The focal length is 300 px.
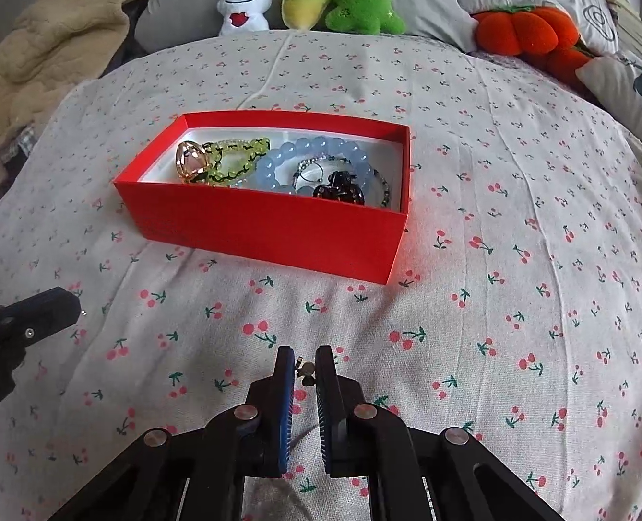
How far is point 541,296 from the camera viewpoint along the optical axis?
155mm

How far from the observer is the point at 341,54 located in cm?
34.1

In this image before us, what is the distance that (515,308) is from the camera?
15.3 cm

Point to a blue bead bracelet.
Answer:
(328, 150)

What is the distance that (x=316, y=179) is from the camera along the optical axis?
0.580ft

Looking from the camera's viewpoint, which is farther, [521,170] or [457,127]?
[457,127]

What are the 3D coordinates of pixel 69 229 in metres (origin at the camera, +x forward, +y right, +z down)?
(0.197, -0.227, -0.033)

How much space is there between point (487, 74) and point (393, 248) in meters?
0.42

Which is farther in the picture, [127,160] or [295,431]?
[127,160]

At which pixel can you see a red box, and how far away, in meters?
[266, 229], 0.155 meters

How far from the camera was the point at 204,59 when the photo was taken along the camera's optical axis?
0.37 meters

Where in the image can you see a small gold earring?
(305, 368)

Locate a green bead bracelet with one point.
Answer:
[239,158]

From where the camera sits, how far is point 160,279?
6.81 inches

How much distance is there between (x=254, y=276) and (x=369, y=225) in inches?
2.99

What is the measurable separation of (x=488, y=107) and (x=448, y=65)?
0.300 ft

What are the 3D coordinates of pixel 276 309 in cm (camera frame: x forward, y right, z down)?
(15.9, -2.4, 2.7)

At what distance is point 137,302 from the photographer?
16.2 centimetres

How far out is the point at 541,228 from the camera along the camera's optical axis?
192mm

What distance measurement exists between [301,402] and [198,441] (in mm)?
70

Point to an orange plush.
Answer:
(525, 31)

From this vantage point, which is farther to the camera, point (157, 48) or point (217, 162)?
point (157, 48)

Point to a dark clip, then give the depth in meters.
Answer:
[340,187], 0.141 meters
